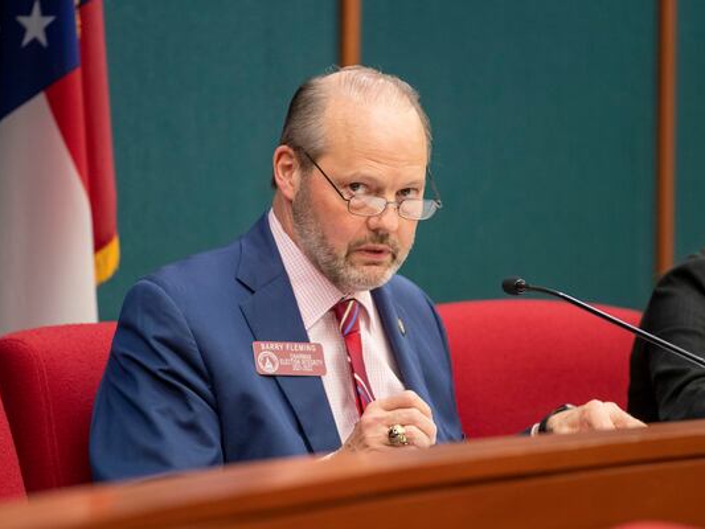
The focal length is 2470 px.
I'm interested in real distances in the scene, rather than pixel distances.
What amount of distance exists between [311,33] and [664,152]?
2485 mm

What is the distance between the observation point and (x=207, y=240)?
787cm

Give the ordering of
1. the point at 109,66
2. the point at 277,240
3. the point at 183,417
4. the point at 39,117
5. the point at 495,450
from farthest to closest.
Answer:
1. the point at 109,66
2. the point at 39,117
3. the point at 277,240
4. the point at 183,417
5. the point at 495,450

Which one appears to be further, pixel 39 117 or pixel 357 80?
pixel 39 117

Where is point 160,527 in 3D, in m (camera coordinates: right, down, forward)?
(-0.17, 0.23, 2.14)

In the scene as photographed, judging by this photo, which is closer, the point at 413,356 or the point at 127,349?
the point at 127,349

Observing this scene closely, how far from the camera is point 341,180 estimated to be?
4.99 m

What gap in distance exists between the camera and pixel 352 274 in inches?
196

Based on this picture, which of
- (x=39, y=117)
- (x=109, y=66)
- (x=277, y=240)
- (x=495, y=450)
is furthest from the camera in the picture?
(x=109, y=66)

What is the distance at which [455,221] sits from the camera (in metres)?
9.22

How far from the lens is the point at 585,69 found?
9891 millimetres

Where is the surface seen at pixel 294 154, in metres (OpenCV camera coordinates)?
(-0.12, -0.23, 5.16)

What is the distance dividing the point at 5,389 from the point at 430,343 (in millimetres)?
1293

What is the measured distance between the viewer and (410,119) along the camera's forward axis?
511 centimetres

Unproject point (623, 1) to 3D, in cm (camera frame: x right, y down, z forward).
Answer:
(111, -107, 1009)

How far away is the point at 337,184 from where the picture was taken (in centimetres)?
500

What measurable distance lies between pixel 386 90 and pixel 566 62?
15.4ft

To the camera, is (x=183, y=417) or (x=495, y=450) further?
(x=183, y=417)

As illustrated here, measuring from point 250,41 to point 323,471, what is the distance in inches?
222

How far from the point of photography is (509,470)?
2781mm

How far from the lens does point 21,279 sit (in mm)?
6038

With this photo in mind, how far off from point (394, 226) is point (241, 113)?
308 cm

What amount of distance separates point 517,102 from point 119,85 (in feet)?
8.20
